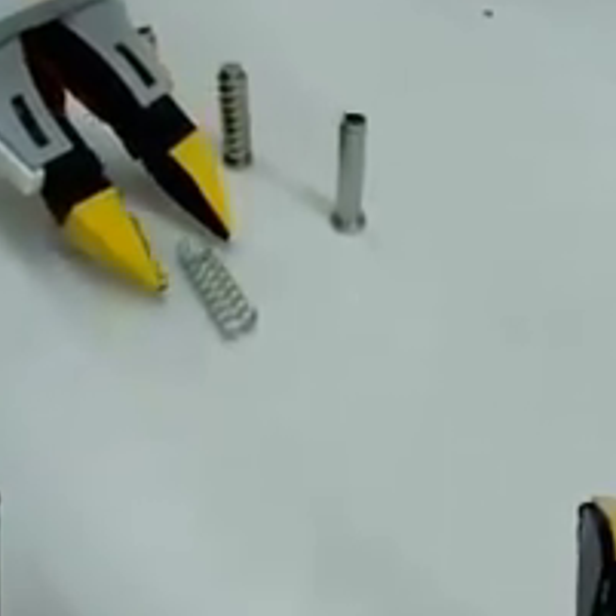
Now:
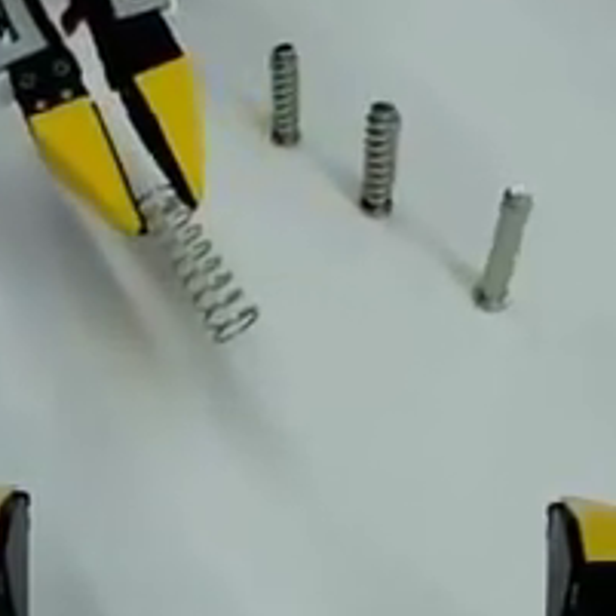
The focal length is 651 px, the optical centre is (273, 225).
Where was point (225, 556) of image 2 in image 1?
[161, 496]
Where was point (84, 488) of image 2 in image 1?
[22, 455]
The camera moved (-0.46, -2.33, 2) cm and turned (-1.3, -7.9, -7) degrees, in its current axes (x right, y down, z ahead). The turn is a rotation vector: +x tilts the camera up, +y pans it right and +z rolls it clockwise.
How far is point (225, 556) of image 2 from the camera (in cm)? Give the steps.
Same point in image 1: (161, 496)
Lens distortion: too large to triangulate
Estimated depth ≈ 19.1 cm
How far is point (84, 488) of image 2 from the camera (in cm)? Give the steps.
Same point in image 1: (22, 455)
Lens distortion: too large to triangulate
Estimated depth ≈ 21.0 cm
